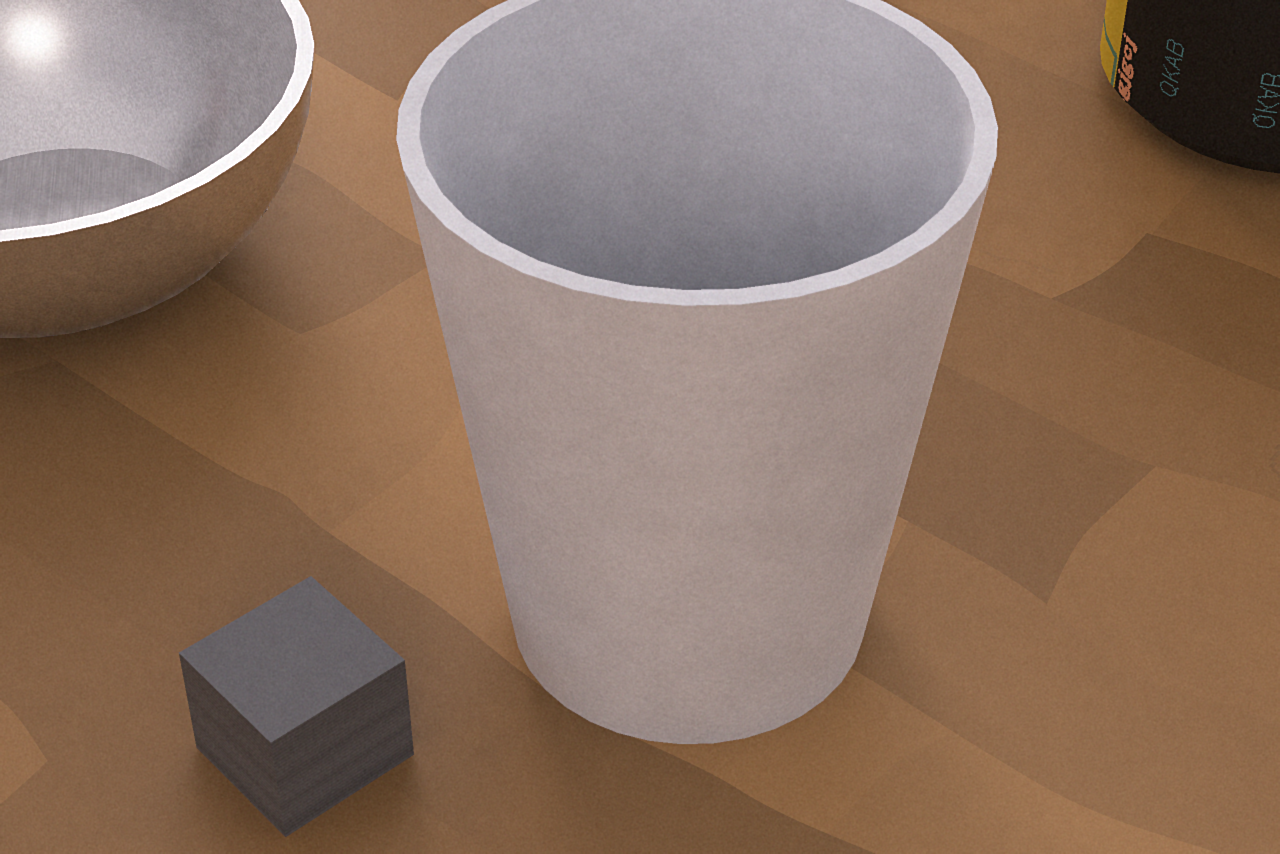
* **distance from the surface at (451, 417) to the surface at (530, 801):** 87 mm
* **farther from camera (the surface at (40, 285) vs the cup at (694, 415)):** the surface at (40, 285)
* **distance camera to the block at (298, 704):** 340 mm
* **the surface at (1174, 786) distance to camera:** 355 mm
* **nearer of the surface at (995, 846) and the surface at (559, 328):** the surface at (559, 328)
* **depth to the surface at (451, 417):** 417 mm
